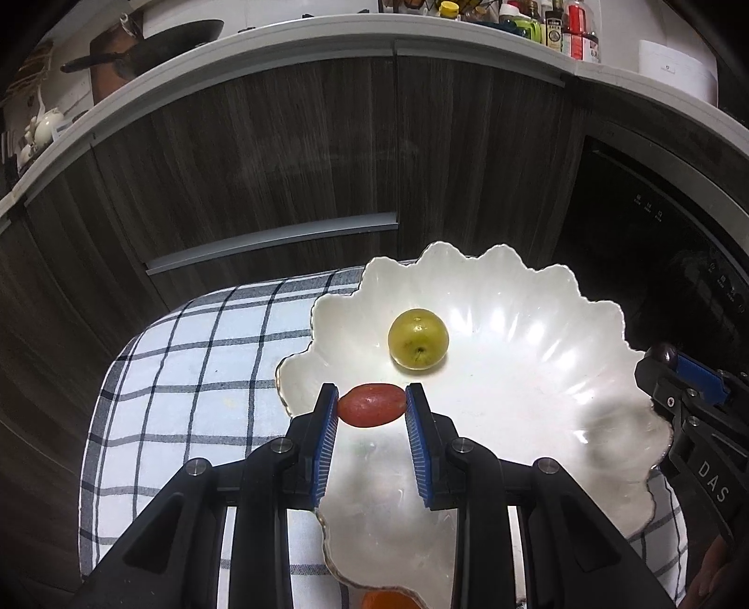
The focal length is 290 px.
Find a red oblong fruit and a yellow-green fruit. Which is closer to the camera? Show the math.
Red oblong fruit: at (370, 404), depth ≈ 11.3 cm
Yellow-green fruit: at (417, 337), depth ≈ 21.1 cm
Compare the depths: 11.3 < 21.1
Answer: red oblong fruit
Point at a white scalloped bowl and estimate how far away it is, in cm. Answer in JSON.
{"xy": [534, 377], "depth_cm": 22.2}
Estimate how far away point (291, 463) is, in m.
0.070
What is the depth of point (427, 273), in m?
0.255
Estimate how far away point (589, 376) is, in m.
0.196
